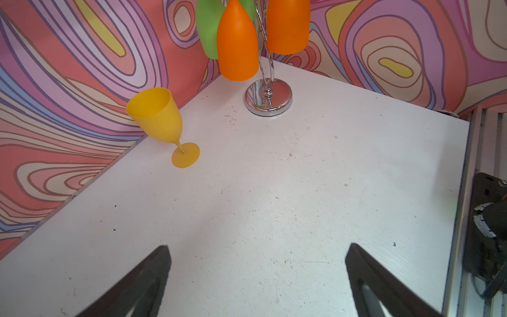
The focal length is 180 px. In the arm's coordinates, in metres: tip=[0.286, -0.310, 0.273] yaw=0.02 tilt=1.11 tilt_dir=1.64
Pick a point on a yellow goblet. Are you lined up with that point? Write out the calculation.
Yellow goblet: pixel (152, 108)
Spot straight below the gripper: (268, 285)
Gap right in the image ~ -0.223 m
Gap up in the image ~ 0.282 m
Image right, in the arm's axes = (cos(yaw), sin(yaw)) = (cos(0.02), sin(0.02)) = (1.000, 0.020)
Image up, in the arm's axes = (-sin(yaw), cos(yaw)) = (-0.020, 1.000)
Move = gap right * image right + gap up * image up = -0.223 * (1.000, 0.020) + 0.282 * (-0.020, 1.000) = (-0.229, 0.278) m
Target = tip + move = (0.286, -0.310) + (-0.229, 0.278) = (0.057, -0.032) m
Distance to move = sqrt((-0.229)**2 + 0.278**2) = 0.360 m
Lined up (within 0.02 m)? 0.360 >= 0.02, so no
